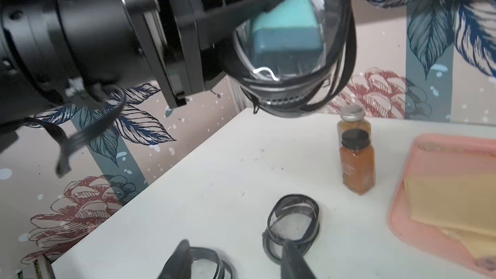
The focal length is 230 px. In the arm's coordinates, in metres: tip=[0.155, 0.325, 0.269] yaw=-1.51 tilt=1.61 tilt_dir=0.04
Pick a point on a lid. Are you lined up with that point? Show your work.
Lid: at (354, 137)
Going straight down, the gripper lands: below the image
Gap right in the image ≈ 0.166 m
Gap up in the image ≈ 0.284 m
Image right, in the arm's axes = (cos(yaw), sin(yaw)) = (cos(-1.51), sin(-1.51)) = (0.061, -0.998)
Image up, in the arm's axes = (-sin(yaw), cos(yaw)) = (0.998, 0.061)
Move = gap right * image right + gap up * image up = 0.166 * (0.061, -0.998) + 0.284 * (0.998, 0.061) = (0.294, -0.148) m
Target = tip + move = (0.155, 0.325) + (0.294, -0.148) = (0.449, 0.177) m
Length of the move = sqrt(0.294^2 + (-0.148)^2) = 0.329 m
Lined up (within 0.02 m)? 0.329 >= 0.02, so no
